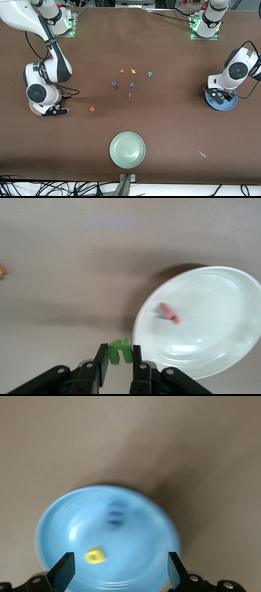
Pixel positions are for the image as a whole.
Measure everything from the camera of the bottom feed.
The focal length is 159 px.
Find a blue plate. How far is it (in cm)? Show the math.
Pixel: (56, 518)
Edge pixels: (35, 539), (178, 539)
Apparent size = 178 - 35 = 143 px
Real size: about 20.7 cm
Distance from the camera = focal length * real size / apparent size = 159 * 20.7 / 143 = 23.0 cm
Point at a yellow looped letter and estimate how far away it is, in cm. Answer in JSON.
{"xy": [95, 555], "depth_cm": 24.7}
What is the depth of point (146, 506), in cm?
19.5
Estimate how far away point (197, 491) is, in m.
0.21
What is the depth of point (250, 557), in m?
0.24
